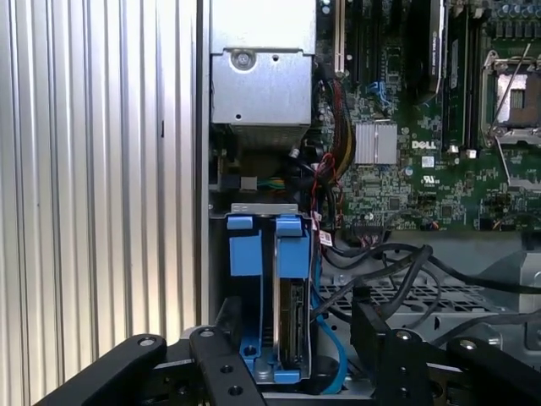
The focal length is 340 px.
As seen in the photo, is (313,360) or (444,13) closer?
(313,360)

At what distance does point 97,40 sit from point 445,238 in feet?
1.45

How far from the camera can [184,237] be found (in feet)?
1.22

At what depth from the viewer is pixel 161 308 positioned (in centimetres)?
36.9

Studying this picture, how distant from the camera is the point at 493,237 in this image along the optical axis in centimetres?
37.8

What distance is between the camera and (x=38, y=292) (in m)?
0.36

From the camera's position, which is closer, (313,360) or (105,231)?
(313,360)

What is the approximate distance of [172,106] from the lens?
36.7 centimetres

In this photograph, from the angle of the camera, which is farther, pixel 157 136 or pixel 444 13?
pixel 157 136

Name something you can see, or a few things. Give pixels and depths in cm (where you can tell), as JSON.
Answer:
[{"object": "power-supply box", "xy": [263, 84], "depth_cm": 20.8}, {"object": "disk", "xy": [293, 297], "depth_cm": 22.2}, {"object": "blue cable", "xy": [341, 359]}, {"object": "blue carrier", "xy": [245, 253], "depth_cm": 22.1}, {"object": "motherboard", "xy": [423, 161], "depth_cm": 35.9}]

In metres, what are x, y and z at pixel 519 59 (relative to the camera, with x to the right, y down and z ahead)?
(0.268, -0.159, 0.355)

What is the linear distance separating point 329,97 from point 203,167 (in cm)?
14.2

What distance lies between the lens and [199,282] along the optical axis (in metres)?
0.37

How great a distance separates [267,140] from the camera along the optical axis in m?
0.27

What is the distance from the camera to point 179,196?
0.37 metres

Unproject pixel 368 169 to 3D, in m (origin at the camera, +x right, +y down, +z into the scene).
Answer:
(0.105, -0.041, 0.358)

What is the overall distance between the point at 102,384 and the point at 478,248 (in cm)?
41.0

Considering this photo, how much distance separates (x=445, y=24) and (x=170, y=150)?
288mm
